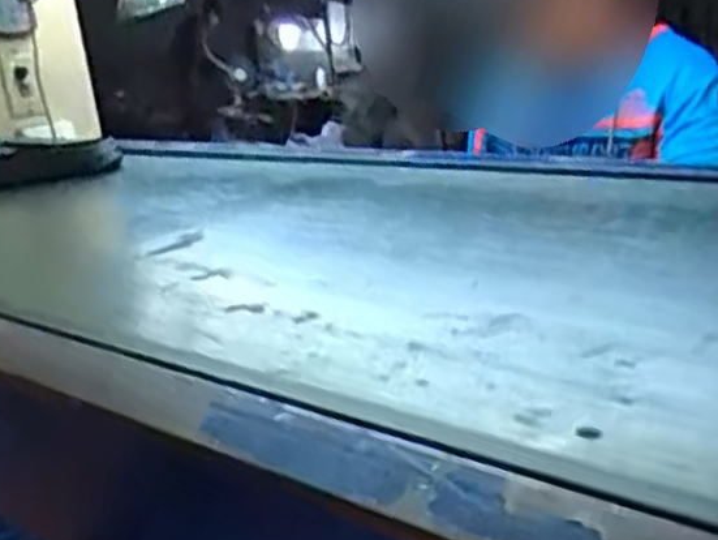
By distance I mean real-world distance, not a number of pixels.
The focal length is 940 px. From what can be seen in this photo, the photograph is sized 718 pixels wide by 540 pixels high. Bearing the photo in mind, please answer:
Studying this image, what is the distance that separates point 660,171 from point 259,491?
0.46 m

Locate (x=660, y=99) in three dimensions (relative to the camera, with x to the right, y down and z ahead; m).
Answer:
(0.407, -0.228, 1.252)

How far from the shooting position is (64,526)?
0.32 metres

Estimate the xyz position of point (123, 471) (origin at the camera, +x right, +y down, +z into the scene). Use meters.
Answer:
(-0.076, 0.066, 0.308)

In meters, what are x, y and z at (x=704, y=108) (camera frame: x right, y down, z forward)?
(0.462, -0.214, 1.232)

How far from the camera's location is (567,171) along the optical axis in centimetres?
70.0

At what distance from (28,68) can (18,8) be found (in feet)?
0.28

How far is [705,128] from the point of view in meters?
1.25

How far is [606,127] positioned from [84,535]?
3.596 feet

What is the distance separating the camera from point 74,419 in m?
0.34

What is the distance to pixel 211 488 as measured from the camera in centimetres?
28.5

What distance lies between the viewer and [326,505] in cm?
25.3

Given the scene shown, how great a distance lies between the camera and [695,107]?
123.3cm

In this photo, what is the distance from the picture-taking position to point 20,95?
1530mm

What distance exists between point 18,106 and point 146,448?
1338mm

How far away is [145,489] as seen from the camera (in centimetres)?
30.0
